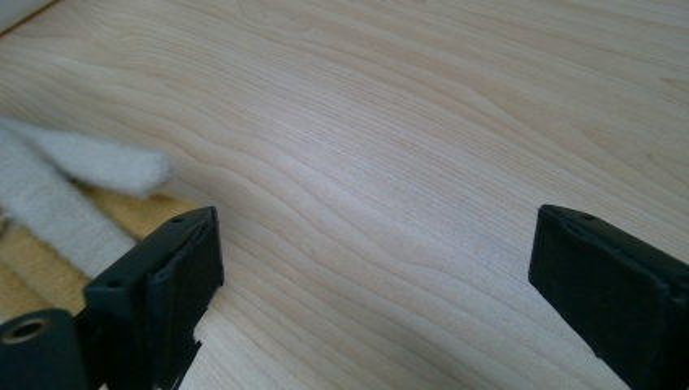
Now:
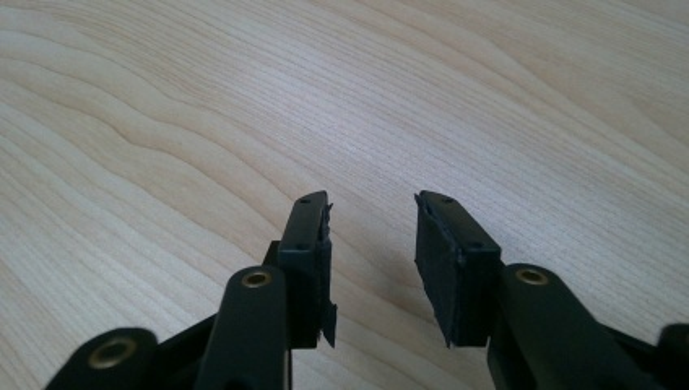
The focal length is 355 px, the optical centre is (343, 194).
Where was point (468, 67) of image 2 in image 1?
[456, 107]
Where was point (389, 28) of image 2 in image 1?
[395, 80]
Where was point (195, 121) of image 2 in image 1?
[248, 145]
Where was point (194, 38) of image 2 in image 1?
[248, 87]
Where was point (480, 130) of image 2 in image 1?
[464, 151]
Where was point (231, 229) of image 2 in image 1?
[273, 222]
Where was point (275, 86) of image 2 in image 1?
[309, 121]
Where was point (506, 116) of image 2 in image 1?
[484, 141]
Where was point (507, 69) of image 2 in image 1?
[486, 108]
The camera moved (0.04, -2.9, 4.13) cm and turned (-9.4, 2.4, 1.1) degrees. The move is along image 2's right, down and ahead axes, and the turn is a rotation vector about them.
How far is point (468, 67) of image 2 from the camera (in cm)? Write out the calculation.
Match in image 1: (456, 107)
Lens distortion: small
Corrected for the turn = (456, 107) rotated by (9.4, -2.4, -1.1) degrees = (443, 41)
Shift in y = 41 - 67 = -26 px
Pixels from centre = 41 - 194 = -153 px
Depth = (focal length * move down - pixels from centre * move ahead) / shift = (355 * (-2.9) - (-153) * 4.13) / (-26) = (-1029.5 - (-631.89)) / (-26) = -397.61 / (-26) = 15.3 cm
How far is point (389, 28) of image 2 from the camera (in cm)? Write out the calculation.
Match in image 1: (395, 80)
Lens distortion: small
Corrected for the turn = (395, 80) rotated by (9.4, -2.4, -1.1) degrees = (380, 11)
Shift in y = 11 - 28 = -17 px
Pixels from centre = 11 - 194 = -183 px
Depth = (focal length * move down - pixels from centre * move ahead) / shift = (355 * (-2.9) - (-183) * 4.13) / (-17) = (-1029.5 - (-755.79)) / (-17) = -273.71 / (-17) = 16.1 cm
